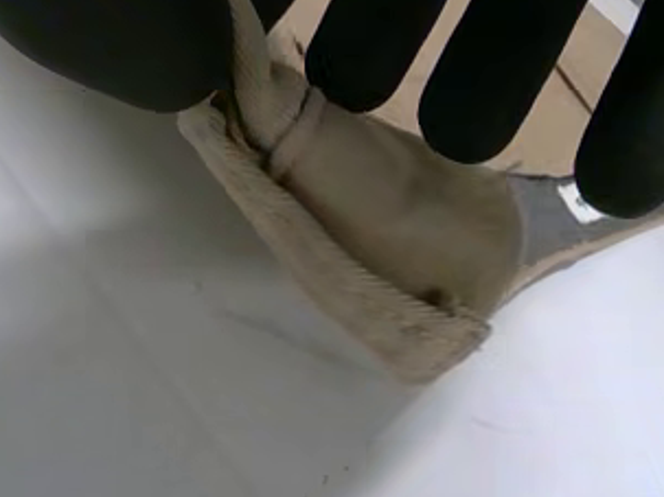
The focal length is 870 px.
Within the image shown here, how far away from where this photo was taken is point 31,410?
0.533ft

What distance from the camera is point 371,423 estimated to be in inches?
8.07

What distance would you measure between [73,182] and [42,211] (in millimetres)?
12

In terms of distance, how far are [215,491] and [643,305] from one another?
7.85 inches

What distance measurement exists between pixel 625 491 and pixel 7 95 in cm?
19.4

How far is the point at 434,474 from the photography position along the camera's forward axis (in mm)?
207

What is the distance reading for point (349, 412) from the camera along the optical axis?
0.665 ft

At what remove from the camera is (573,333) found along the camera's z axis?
27.7cm

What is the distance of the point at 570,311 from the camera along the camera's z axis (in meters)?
0.285

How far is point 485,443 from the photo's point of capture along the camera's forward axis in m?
0.223

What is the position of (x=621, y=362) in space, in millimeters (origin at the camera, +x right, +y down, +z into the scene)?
(95, 37, 283)

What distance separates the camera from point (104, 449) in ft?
0.541

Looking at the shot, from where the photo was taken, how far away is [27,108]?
20.7 cm

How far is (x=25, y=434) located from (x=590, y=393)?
0.169m

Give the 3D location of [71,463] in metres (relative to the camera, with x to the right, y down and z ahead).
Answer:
(-0.047, 0.039, 0.160)

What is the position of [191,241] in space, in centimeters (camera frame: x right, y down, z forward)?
(-3.3, -0.2, 20.9)

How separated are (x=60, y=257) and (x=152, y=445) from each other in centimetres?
4.6

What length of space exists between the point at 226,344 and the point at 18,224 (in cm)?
5.2
